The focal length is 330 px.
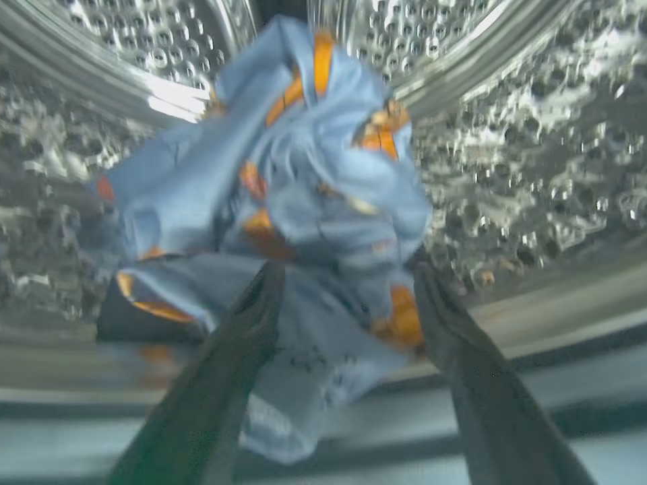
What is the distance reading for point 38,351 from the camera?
0.509 ft

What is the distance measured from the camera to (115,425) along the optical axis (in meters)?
0.148

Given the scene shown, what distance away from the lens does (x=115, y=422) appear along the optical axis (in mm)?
148

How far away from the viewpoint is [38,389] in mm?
147

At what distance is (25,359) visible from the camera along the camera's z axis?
154 mm
